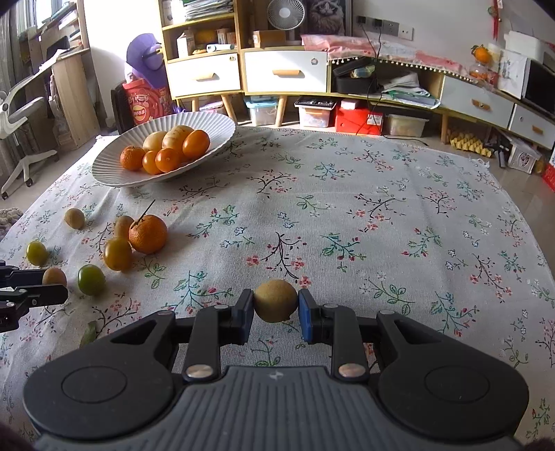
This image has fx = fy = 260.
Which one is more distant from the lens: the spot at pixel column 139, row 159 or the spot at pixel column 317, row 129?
the spot at pixel column 317, row 129
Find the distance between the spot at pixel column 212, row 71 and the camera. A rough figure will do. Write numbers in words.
thirty-eight inches
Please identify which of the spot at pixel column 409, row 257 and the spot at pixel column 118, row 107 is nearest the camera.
the spot at pixel column 409, row 257
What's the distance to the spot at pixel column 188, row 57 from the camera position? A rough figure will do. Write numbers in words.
thirty-six inches
